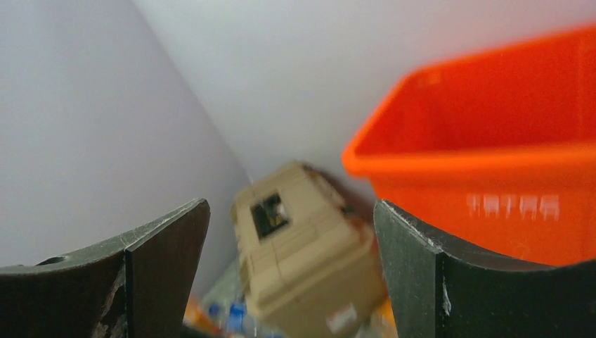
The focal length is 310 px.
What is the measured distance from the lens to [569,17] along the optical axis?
41.2 cm

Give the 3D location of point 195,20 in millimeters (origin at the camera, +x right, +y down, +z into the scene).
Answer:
(-277, -378, 778)

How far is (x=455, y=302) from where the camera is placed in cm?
7.1

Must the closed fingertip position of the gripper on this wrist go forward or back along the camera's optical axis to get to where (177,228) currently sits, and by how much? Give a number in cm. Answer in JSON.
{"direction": "back", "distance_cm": 3.8}

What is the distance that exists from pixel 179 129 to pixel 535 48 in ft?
2.790

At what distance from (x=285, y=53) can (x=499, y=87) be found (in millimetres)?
433

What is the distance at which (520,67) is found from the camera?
0.446 m

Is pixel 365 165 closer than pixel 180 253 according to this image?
No

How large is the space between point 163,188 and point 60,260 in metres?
0.850

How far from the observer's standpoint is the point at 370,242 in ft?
1.679

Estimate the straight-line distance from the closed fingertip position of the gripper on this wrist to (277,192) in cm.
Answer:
60.1

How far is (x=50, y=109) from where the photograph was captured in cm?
68.1

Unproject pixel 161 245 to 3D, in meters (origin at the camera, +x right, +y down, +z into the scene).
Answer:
(-0.046, 0.025, 0.099)

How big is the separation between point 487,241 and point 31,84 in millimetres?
904

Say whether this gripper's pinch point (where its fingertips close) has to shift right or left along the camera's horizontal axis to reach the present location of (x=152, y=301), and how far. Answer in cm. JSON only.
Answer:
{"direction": "left", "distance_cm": 4.1}

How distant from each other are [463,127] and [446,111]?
4.1 centimetres

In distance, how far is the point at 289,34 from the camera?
660 millimetres

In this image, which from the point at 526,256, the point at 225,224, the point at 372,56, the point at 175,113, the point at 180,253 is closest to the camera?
the point at 180,253

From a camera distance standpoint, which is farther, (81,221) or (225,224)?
(225,224)

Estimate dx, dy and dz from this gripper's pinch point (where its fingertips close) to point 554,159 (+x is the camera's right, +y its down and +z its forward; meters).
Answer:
(0.199, -0.025, 0.083)

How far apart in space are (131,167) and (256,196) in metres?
0.341

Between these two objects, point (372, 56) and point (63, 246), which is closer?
point (372, 56)

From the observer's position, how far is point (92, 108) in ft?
2.431

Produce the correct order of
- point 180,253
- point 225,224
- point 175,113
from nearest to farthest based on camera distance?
point 180,253 → point 175,113 → point 225,224

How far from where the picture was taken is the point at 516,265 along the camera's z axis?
68 millimetres

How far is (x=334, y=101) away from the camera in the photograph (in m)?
0.703

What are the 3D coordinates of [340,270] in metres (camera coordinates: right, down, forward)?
(0.061, 0.168, 0.501)
